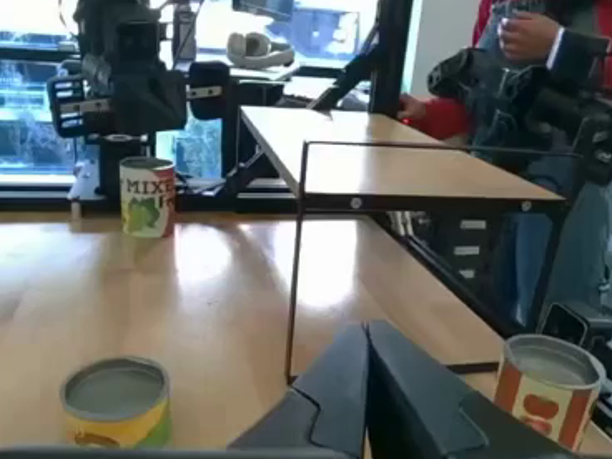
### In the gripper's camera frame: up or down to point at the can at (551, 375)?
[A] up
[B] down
B

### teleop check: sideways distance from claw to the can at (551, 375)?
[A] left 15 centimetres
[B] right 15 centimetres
B

